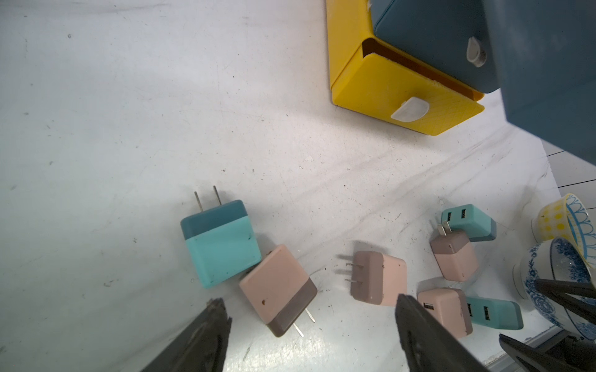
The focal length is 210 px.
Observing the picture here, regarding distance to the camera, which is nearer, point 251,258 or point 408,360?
point 408,360

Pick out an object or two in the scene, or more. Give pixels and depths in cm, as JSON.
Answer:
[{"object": "teal plug", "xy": [220, 241], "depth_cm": 13.5}, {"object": "peach plug", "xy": [277, 290], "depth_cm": 14.6}]

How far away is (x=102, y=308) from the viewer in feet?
0.403

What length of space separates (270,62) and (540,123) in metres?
0.213

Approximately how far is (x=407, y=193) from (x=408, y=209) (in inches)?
0.71

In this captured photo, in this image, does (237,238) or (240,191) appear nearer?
(237,238)

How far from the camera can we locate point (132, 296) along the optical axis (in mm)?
130

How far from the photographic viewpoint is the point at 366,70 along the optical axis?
196 millimetres

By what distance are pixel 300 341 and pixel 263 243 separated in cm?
7.8

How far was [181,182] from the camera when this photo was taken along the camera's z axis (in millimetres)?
157

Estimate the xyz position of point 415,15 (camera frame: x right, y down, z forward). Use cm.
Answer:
(8.8, -12.8, 16.7)

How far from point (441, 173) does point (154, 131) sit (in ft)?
1.127

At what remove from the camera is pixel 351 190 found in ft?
0.735

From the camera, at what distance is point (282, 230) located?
181mm

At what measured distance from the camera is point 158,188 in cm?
14.9

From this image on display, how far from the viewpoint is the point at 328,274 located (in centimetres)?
19.0

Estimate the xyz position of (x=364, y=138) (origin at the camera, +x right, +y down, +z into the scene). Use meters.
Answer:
(0.072, -0.053, 0.252)

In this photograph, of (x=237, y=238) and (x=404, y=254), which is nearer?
(x=237, y=238)
